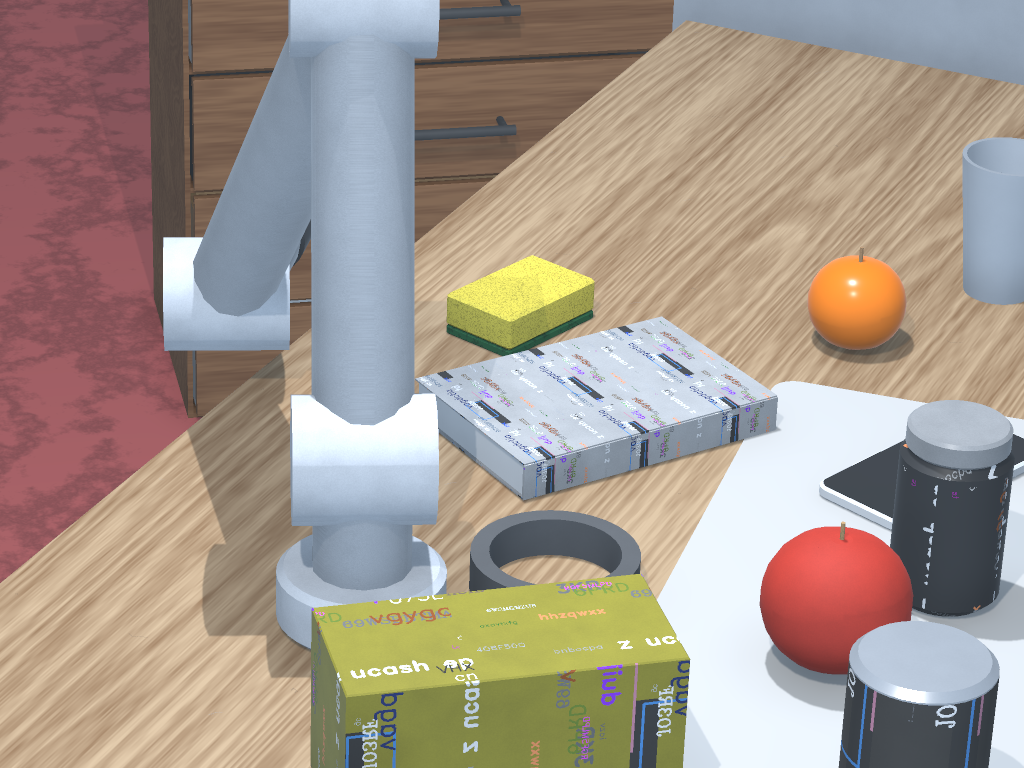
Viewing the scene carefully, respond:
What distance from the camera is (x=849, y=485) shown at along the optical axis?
76.79 inches

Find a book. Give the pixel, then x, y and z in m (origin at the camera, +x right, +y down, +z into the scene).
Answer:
[597, 406], at (0.053, 0.014, 1.997)

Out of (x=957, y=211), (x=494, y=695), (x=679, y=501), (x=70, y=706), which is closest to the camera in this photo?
(x=494, y=695)

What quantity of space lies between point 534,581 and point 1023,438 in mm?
354

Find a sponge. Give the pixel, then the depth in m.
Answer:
(520, 306), 2.110 m

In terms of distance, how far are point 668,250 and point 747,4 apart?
1.458 ft

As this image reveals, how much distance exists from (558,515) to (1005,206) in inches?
18.24

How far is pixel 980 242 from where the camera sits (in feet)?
7.177

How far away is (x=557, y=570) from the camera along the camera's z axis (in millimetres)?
1867

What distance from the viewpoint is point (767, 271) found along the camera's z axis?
2.241 meters

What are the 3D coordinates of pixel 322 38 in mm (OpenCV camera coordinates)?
(-101, -183, 1710)

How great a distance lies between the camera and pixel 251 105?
10.809ft

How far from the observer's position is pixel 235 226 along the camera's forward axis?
1.922 metres

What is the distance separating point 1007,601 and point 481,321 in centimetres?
43.4

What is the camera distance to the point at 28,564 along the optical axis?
1853mm

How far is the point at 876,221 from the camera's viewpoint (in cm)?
232.3

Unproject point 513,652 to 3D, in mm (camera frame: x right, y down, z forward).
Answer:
(1, 133, 1601)

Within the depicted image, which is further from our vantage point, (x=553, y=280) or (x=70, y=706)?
(x=553, y=280)

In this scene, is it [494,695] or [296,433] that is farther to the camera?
[296,433]
